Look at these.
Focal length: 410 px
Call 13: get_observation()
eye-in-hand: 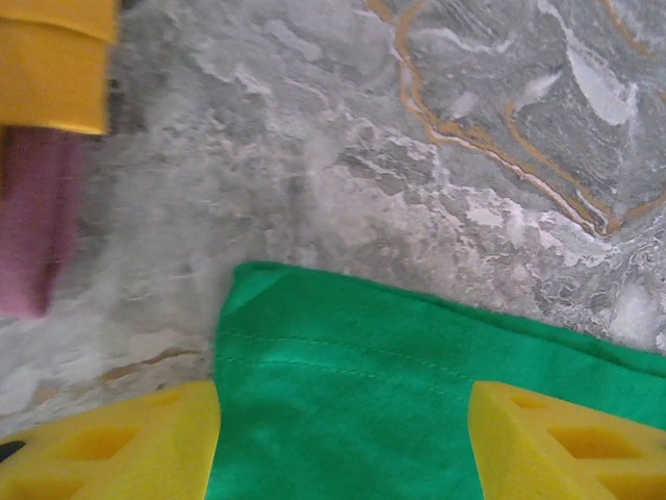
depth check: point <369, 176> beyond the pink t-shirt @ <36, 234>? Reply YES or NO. YES.
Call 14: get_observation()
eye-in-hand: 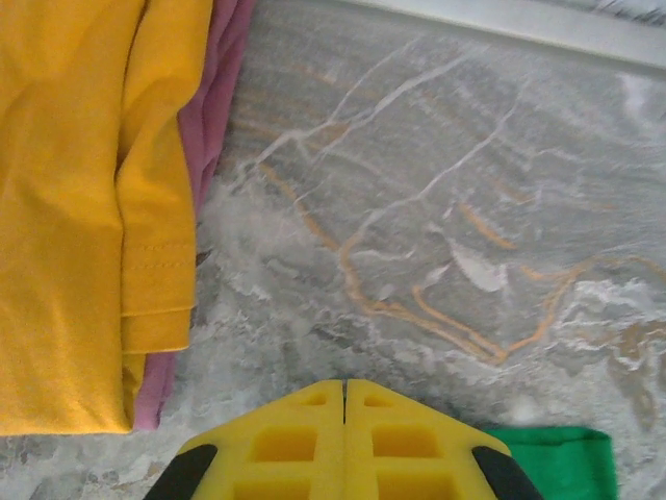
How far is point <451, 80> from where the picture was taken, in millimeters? Point <451, 80> appears at a camera distance of 181 mm.
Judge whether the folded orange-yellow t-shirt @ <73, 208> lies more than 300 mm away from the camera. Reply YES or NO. NO.
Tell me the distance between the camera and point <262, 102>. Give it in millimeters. Point <262, 102> lies at roughly 172 mm from the camera.
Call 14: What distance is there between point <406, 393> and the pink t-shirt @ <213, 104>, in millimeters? From point <406, 393> to the pink t-shirt @ <213, 104> it is 141 mm.
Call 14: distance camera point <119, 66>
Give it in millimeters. The distance from the camera to point <119, 66> comes out to 128 mm.
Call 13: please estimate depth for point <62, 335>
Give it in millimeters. From the lens, point <62, 335> is about 87 mm away.
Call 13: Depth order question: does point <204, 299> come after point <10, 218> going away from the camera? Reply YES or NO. YES.
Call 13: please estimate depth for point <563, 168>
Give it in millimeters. The distance from the camera to point <563, 168> is 110 mm.
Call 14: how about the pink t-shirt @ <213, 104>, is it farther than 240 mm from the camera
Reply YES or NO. NO.
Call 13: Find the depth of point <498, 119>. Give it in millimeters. The photo places point <498, 119> at a depth of 104 mm.
